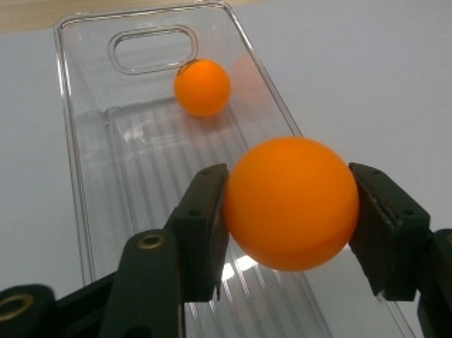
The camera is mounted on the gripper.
Question: Grasp planning: width of the orange ball seen at (201, 82)? Reply in plain English.
Answer: Best guess: 38 millimeters.

